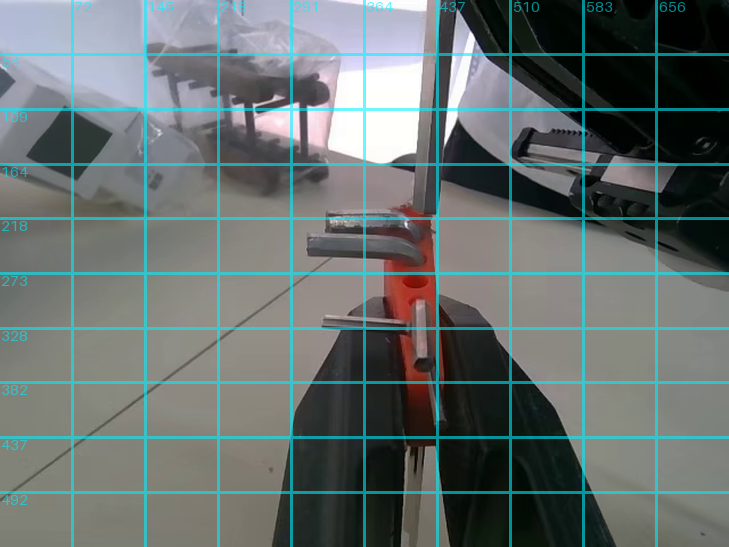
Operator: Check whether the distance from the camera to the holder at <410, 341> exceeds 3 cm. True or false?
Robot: True
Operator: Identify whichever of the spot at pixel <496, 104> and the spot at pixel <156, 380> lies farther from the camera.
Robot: spot at pixel <496, 104>
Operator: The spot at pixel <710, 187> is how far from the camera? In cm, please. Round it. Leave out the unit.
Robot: 8
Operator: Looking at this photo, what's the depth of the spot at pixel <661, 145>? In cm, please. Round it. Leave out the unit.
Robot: 9
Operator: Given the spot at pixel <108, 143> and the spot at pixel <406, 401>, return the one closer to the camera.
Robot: spot at pixel <406, 401>
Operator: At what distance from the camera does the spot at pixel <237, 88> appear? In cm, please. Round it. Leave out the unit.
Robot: 44
